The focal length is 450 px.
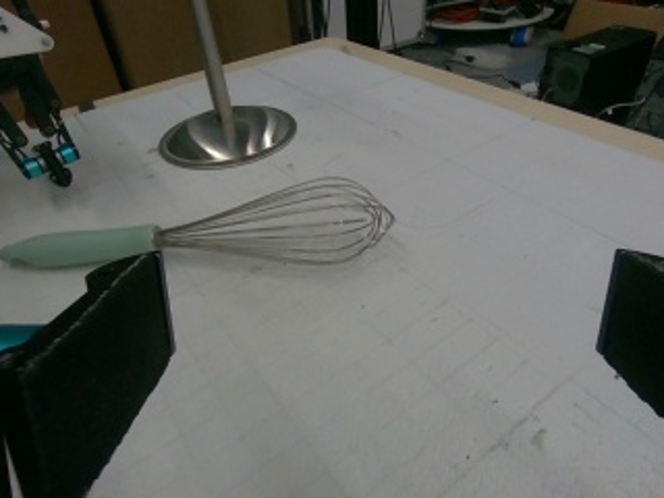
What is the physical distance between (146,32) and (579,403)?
2407 mm

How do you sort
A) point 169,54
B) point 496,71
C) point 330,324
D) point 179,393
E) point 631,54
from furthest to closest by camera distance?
point 496,71 > point 169,54 > point 631,54 > point 330,324 > point 179,393

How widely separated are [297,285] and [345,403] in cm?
9.4

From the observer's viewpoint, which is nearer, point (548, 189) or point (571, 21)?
point (548, 189)

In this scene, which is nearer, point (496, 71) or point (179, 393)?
point (179, 393)

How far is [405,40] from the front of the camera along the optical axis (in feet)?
9.582

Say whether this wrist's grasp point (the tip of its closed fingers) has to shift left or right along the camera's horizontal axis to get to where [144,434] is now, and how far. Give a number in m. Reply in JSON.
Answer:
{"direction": "left", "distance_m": 0.103}

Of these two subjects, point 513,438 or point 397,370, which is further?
point 397,370

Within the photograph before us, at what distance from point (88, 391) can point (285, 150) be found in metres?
0.405

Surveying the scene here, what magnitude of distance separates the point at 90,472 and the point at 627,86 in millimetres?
2166

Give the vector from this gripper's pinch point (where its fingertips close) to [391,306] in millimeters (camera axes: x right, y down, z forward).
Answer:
(27, 29, 167)

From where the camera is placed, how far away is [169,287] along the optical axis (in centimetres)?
30.8

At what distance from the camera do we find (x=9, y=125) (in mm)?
358

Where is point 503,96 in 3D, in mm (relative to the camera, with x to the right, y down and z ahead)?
(199, -177, 521)

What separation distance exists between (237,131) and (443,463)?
0.381m

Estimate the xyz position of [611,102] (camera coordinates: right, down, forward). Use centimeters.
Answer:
(108.9, -57.1, 173.8)

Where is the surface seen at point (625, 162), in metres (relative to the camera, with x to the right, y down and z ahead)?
(0.256, -0.075, 0.389)

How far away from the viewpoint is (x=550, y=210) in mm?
342

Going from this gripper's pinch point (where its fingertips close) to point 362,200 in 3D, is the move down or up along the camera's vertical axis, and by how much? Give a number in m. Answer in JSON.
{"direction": "up", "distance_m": 0.047}

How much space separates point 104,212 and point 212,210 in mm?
96

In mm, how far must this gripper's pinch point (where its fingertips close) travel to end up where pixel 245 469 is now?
143

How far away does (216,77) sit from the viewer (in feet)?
1.467

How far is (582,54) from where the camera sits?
5.109 feet

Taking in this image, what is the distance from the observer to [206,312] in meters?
0.287

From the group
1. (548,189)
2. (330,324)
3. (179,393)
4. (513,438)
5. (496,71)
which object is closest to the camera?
(513,438)

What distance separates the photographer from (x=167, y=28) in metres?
2.139

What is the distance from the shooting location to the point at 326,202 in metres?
0.373
